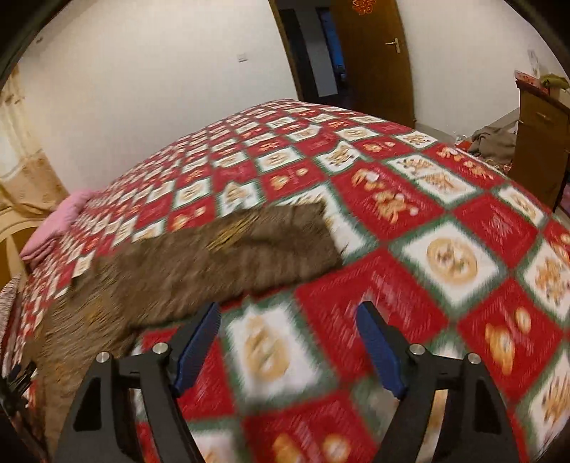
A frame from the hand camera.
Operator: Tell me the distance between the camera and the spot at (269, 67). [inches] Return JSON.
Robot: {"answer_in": 63.1}
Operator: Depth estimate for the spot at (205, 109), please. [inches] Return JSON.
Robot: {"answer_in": 64.2}
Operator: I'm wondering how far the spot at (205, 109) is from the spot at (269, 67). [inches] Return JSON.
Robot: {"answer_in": 29.3}
